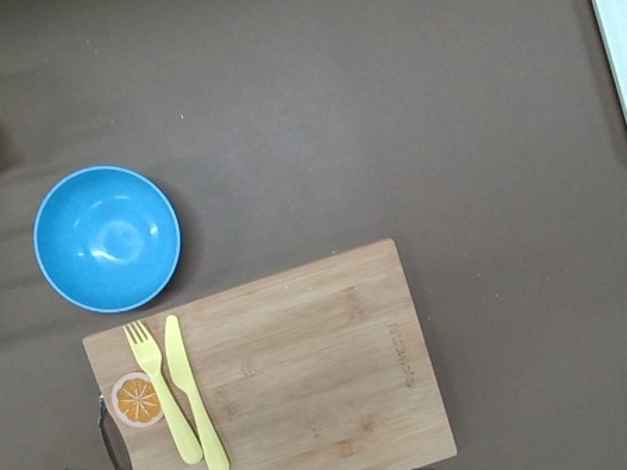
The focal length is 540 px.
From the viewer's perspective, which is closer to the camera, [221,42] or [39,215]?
[39,215]

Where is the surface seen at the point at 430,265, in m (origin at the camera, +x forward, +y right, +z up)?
(0.560, 0.119, -0.032)

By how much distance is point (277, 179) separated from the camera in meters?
0.549

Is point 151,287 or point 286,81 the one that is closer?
point 151,287

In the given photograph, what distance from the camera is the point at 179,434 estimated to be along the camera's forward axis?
525 mm

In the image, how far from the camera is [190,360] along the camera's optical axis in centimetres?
53.1

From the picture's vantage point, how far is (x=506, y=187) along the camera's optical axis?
0.564m

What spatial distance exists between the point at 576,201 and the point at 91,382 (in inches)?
20.96

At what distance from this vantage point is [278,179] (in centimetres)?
54.9

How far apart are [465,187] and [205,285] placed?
0.281 meters

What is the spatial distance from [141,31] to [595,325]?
55.0 cm

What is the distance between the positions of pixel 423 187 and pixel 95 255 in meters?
0.334

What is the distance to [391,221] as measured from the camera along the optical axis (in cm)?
55.7

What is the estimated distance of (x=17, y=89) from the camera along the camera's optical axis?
0.533m

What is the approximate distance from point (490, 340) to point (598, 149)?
222mm

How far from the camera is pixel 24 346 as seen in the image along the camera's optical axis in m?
0.535

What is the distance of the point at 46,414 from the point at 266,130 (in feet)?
1.221

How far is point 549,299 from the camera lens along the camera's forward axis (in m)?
0.567

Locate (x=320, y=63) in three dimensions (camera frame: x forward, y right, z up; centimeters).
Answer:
(55.1, 0.6, 16.9)

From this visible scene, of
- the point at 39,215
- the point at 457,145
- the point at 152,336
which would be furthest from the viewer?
the point at 457,145

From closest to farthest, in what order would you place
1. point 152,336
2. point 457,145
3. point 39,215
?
point 39,215, point 152,336, point 457,145

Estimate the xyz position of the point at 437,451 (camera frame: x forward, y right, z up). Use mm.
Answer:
(547, 128, -223)

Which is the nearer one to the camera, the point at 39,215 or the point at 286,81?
the point at 39,215
